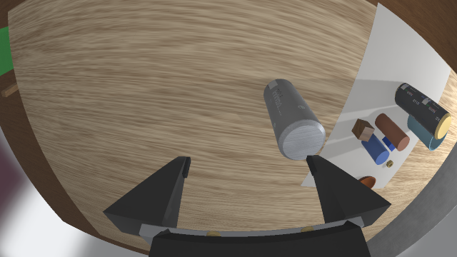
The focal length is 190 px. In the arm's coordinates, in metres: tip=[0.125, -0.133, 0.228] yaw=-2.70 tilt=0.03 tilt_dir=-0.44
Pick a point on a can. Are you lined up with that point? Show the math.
Can: pixel (293, 121)
Spot straight below the gripper: (242, 71)
Gap right in the picture ≈ 0.047 m
Gap up in the picture ≈ -0.013 m
Picture right, in the arm's axes = (cos(yaw), sin(yaw)) = (cos(-2.70), sin(-2.70)) = (-0.904, -0.427)
Picture up, in the arm's axes = (-sin(yaw), cos(yaw)) = (0.427, -0.904)
Move = gap right × picture right + gap up × picture up = 0.047 × (-0.904, -0.427) + (-0.013) × (0.427, -0.904) = (-0.048, -0.008) m
Target = tip + move = (0.125, -0.133) + (-0.048, -0.008) = (0.077, -0.141) m
Distance to move = √((-0.048)² + (-0.008)²) = 0.049 m
Lined up (within 0.02 m)? 0.049 ≥ 0.02, so no
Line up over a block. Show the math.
Block: pixel (363, 130)
Spot straight below the gripper: (242, 71)
Gap right in the picture ≈ 0.234 m
Gap up in the picture ≈ -0.088 m
Picture right, in the arm's axes = (cos(yaw), sin(yaw)) = (cos(-2.70), sin(-2.70)) = (-0.904, -0.427)
Picture up, in the arm's axes = (-sin(yaw), cos(yaw)) = (0.427, -0.904)
Move = gap right × picture right + gap up × picture up = 0.234 × (-0.904, -0.427) + (-0.088) × (0.427, -0.904) = (-0.249, -0.020) m
Target = tip + move = (0.125, -0.133) + (-0.249, -0.020) = (-0.124, -0.153) m
Distance to move = √((-0.249)² + (-0.020)²) = 0.250 m
Lined up before moving (within 0.02 m)? 0.250 ≥ 0.02, so no
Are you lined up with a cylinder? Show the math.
Cylinder: pixel (376, 150)
Spot straight below the gripper: (242, 71)
Gap right in the picture ≈ 0.273 m
Gap up in the picture ≈ -0.121 m
Picture right, in the arm's axes = (cos(yaw), sin(yaw)) = (cos(-2.70), sin(-2.70)) = (-0.904, -0.427)
Picture up, in the arm's axes = (-sin(yaw), cos(yaw)) = (0.427, -0.904)
Move = gap right × picture right + gap up × picture up = 0.273 × (-0.904, -0.427) + (-0.121) × (0.427, -0.904) = (-0.298, -0.007) m
Target = tip + move = (0.125, -0.133) + (-0.298, -0.007) = (-0.173, -0.140) m
Distance to move = √((-0.298)² + (-0.007)²) = 0.298 m
Lined up (within 0.02 m)? 0.298 ≥ 0.02, so no
